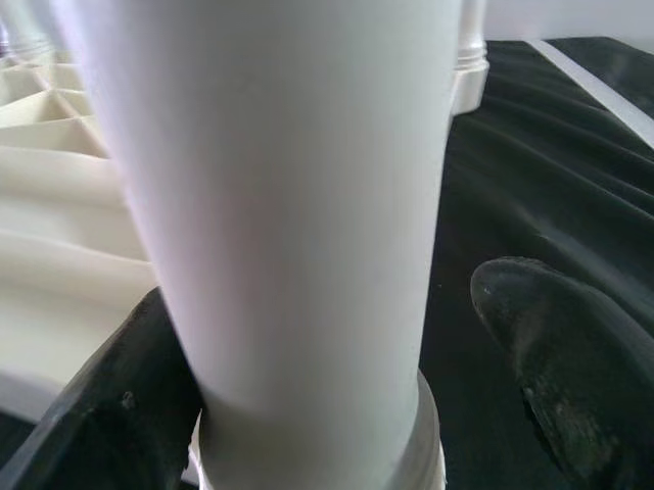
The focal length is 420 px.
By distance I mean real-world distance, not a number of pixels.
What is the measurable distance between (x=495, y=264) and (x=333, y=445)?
0.053 metres

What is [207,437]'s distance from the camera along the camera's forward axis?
2.80 inches

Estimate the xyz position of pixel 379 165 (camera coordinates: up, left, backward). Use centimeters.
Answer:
(0.9, -0.6, -5.0)

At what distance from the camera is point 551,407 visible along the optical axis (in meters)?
0.066

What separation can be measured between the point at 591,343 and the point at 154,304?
0.070 meters

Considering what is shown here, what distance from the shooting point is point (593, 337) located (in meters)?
0.064

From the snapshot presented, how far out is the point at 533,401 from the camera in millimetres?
70

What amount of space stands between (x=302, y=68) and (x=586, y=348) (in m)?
0.059

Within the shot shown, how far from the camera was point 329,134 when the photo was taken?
1.87 inches

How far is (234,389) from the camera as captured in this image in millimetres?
62

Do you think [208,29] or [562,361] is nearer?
[208,29]

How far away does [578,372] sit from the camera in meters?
0.063

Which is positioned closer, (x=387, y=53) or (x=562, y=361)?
(x=387, y=53)

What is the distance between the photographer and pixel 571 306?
6.9 centimetres

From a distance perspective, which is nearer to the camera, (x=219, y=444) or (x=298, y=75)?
(x=298, y=75)

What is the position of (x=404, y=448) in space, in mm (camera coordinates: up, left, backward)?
(-36, -14, -72)

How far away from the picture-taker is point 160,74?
4.5cm

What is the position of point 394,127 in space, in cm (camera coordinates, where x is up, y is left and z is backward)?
(1.3, -0.8, -4.9)

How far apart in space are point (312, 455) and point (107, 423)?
2.9 cm

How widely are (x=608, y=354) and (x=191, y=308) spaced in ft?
0.202
